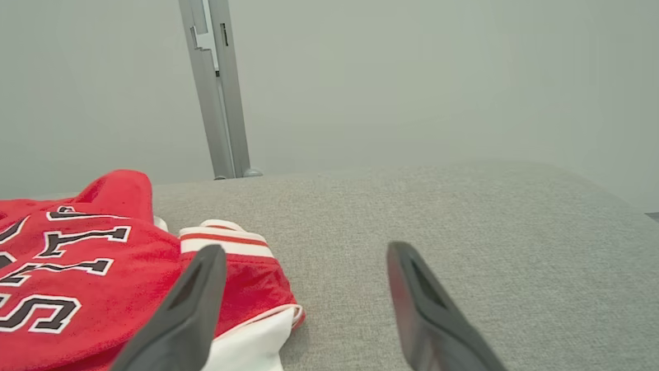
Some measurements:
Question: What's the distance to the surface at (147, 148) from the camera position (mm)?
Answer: 736mm

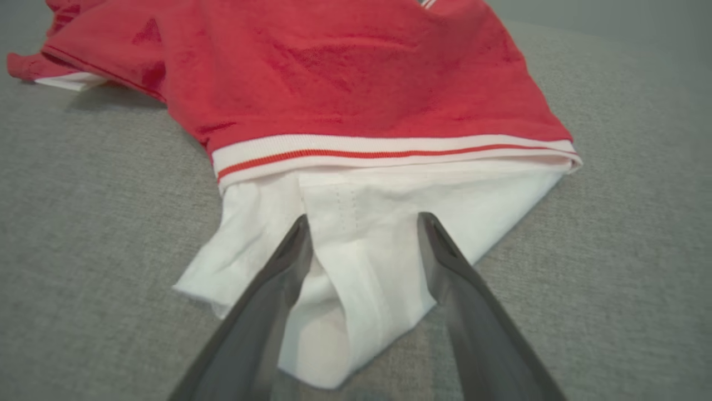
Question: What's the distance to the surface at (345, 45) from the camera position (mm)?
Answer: 116mm

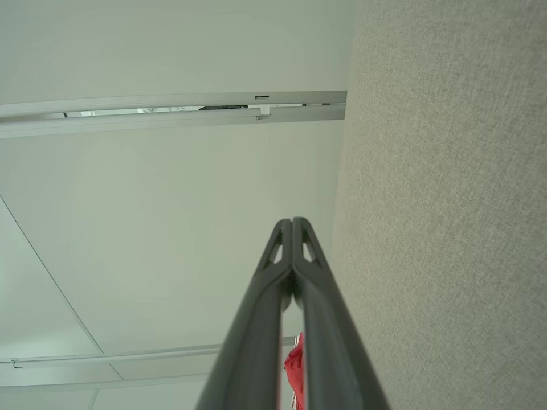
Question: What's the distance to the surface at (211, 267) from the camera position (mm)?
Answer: 978mm

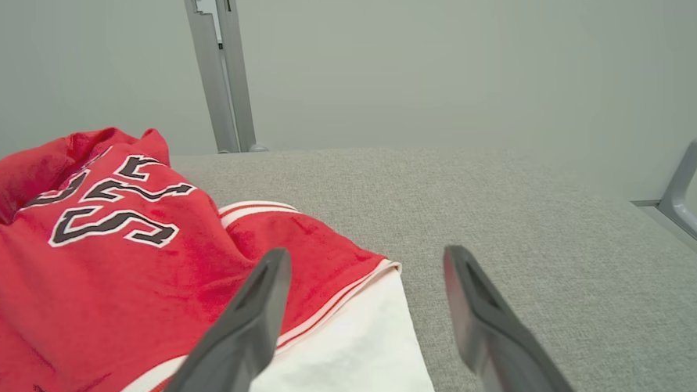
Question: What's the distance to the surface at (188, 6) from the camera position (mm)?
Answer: 615mm

